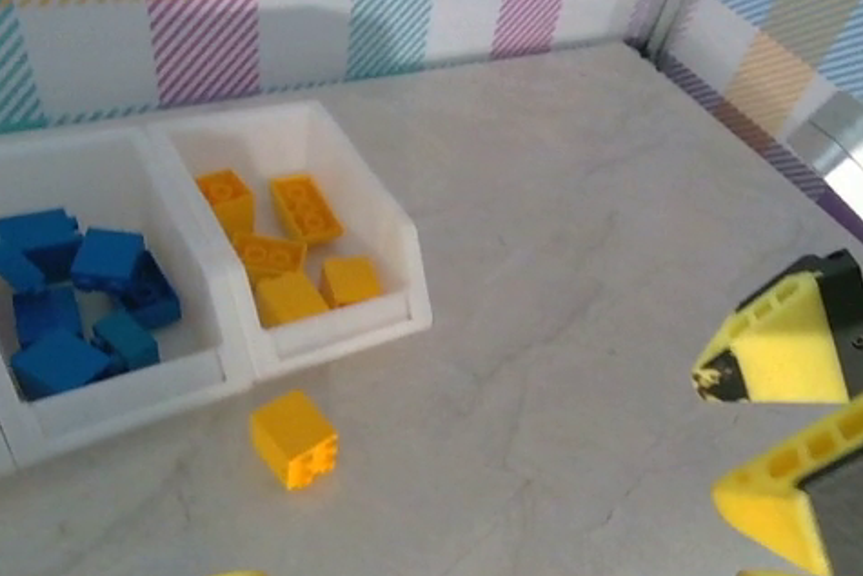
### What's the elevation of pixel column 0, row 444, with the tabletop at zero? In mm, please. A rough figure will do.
roughly 39 millimeters

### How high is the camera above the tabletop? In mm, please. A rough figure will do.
roughly 379 millimeters

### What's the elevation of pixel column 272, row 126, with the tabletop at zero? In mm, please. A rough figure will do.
roughly 69 millimeters

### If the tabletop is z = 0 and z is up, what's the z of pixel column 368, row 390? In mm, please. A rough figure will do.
roughly 0 millimeters

